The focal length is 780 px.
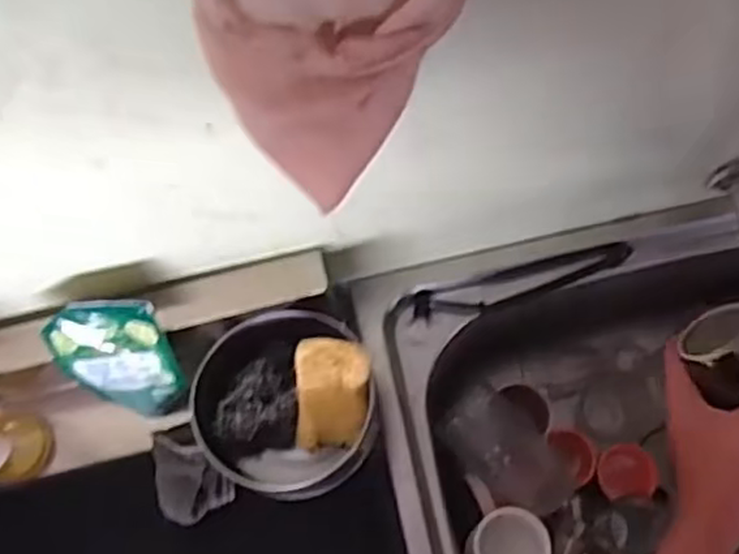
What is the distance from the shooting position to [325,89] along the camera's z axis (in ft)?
1.29

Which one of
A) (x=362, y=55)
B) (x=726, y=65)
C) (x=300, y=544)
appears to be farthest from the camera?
(x=300, y=544)

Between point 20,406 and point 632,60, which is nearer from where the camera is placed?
point 632,60

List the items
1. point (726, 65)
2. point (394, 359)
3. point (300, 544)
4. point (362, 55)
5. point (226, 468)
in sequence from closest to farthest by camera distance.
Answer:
point (362, 55) → point (726, 65) → point (226, 468) → point (394, 359) → point (300, 544)

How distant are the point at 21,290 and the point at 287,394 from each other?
0.21 meters

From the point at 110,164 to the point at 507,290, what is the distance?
0.39 meters

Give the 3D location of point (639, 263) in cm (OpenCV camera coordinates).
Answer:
(25.3, -1.2, 71.3)

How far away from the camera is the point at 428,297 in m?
0.72

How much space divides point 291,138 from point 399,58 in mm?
77

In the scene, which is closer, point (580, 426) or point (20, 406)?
point (20, 406)

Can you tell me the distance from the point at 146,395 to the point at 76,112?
309 mm

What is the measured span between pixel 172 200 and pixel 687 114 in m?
0.35

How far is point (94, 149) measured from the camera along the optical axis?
17.61 inches

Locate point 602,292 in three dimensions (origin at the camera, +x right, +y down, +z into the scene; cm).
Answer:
(28.6, 2.0, 93.3)

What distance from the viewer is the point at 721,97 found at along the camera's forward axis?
50.9 centimetres

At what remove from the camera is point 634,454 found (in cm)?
80.7

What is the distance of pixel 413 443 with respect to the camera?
0.68 meters

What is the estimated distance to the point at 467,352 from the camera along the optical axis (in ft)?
3.08

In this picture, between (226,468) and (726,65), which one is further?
(226,468)

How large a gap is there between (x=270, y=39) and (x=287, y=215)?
0.22 metres

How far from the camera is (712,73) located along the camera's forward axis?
479 millimetres

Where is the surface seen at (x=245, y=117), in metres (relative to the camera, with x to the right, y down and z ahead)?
(-0.061, -0.079, 0.405)

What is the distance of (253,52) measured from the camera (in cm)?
36.6
